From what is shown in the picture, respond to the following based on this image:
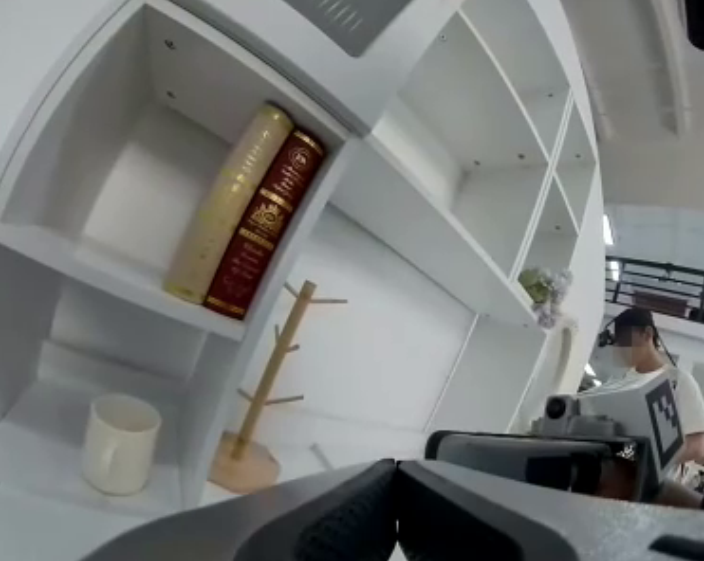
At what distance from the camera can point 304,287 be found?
46.6 cm

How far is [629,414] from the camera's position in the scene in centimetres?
12.5

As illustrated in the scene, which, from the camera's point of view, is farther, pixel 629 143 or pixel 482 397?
pixel 629 143

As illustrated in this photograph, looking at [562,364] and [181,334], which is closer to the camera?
[181,334]

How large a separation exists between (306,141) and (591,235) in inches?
75.74

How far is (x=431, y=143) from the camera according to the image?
26.78 inches

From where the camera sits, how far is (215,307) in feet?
0.969

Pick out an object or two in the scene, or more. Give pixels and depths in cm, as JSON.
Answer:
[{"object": "dark red book", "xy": [251, 213], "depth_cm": 30.6}]

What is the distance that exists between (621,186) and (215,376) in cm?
548.3

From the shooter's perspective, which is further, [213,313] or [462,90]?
[462,90]

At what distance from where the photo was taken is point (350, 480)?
81 millimetres

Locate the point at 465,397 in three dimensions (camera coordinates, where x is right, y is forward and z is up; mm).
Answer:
(345, 777, -352)

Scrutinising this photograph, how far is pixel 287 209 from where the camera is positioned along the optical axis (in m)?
0.323

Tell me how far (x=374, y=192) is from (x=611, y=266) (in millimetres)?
5292

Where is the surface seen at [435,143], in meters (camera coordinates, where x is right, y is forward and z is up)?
(0.202, 0.685, 0.354)

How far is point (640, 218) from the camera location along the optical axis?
3.503 metres

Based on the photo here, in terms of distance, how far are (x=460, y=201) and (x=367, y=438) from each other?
0.690 metres

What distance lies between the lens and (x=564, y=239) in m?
0.726
